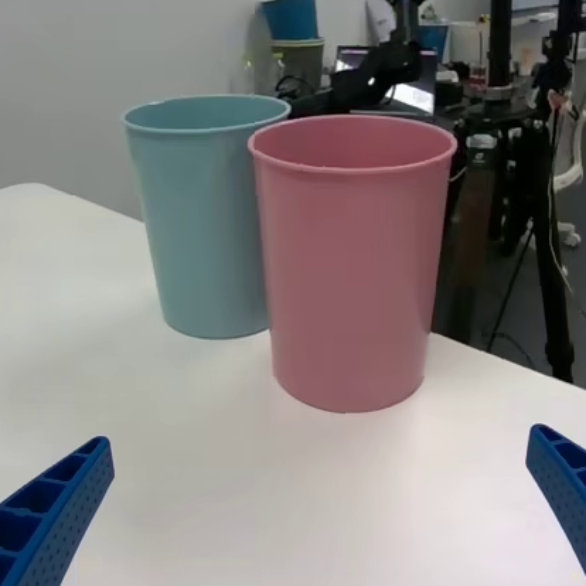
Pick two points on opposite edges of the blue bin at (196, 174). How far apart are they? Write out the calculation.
Actual span ≈ 26.4 cm
Edge pixels: (206, 96), (206, 337)
Span in the image = 337 - 96 = 241 px
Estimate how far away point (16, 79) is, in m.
1.445
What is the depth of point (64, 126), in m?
1.586
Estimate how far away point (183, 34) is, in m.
1.803
